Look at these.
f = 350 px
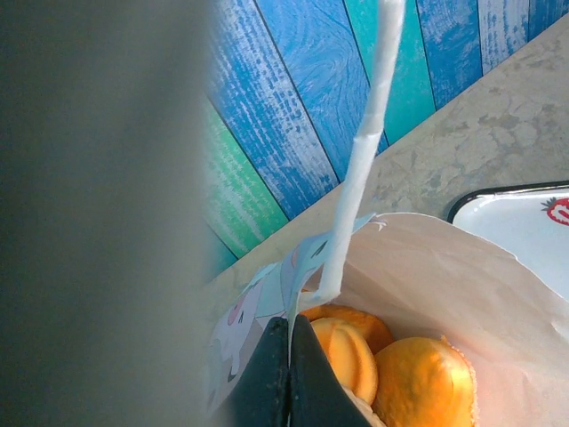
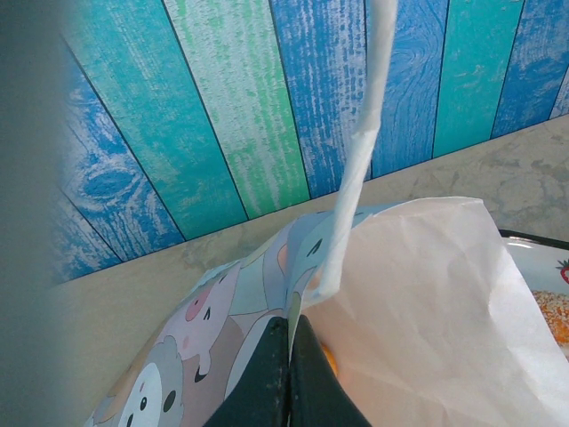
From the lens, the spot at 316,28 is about 35.4 cm away.
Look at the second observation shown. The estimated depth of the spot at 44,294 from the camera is 46.2 cm.
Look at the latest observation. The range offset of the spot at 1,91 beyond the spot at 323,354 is 24.9 cm.
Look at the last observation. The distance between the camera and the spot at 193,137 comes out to 40.1 cm.
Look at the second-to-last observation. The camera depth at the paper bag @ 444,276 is 12.2 cm.
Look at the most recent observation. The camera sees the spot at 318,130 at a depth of 43.6 cm.
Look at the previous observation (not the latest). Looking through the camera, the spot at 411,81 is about 48.8 cm away.
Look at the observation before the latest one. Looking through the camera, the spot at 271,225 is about 51.0 cm away.
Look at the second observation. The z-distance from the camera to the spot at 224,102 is 38.3 cm.
